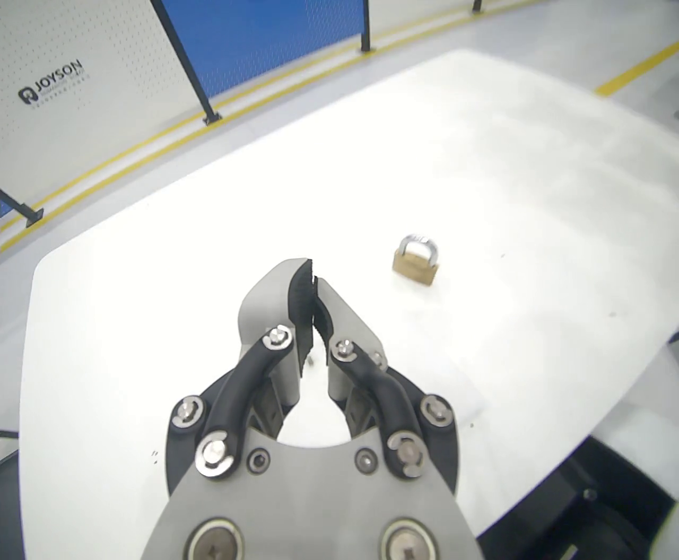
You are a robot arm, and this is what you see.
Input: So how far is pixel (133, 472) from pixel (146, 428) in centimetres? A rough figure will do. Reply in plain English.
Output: 4 centimetres or so.
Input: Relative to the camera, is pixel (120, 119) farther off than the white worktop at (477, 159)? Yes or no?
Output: yes
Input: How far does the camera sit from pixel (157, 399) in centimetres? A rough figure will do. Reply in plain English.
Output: Estimated at 25 centimetres.
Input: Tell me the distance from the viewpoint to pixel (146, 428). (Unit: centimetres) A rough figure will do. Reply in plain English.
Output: Maybe 24 centimetres.
